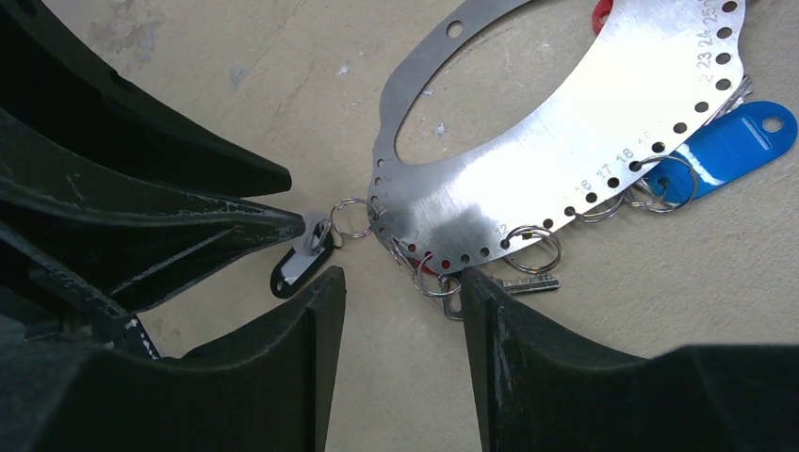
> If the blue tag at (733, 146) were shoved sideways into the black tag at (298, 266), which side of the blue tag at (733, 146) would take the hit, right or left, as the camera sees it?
left
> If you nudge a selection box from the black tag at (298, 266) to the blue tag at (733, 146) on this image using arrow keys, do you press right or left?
right
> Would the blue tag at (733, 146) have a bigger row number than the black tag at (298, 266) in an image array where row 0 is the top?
no
